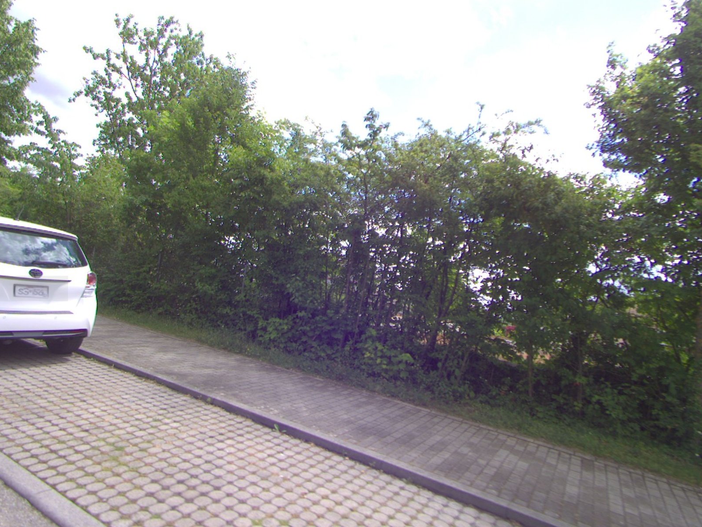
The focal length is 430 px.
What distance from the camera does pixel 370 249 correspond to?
717cm

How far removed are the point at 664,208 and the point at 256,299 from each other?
22.2 feet

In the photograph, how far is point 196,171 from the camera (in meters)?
9.48

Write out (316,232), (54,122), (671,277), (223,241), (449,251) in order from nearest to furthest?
1. (671,277)
2. (449,251)
3. (316,232)
4. (223,241)
5. (54,122)

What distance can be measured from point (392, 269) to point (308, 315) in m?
1.62

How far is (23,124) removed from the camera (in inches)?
380

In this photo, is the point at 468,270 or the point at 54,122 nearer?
the point at 468,270

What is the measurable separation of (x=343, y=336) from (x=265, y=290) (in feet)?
6.40

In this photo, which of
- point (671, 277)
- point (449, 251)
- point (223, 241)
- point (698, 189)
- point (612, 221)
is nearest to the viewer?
point (698, 189)

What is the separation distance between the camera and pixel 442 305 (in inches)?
274

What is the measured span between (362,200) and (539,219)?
10.1 feet

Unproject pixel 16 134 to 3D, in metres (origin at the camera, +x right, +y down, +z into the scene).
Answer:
(-7.67, -2.84, 10.00)

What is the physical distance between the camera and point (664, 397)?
5613 mm

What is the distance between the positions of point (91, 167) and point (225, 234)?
6691 mm

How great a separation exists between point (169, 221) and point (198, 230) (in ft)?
4.27

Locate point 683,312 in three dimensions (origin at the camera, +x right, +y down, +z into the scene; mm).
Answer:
(4408, 618, 5733)

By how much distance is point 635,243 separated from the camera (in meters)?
6.27

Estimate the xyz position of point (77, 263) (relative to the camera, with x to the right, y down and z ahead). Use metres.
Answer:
(-3.35, 0.00, 5.29)

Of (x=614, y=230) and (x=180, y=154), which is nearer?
(x=614, y=230)

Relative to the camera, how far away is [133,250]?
11.2m

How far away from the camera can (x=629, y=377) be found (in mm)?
5808

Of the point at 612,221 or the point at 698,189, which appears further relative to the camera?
the point at 612,221

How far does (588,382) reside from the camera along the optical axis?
18.8 feet
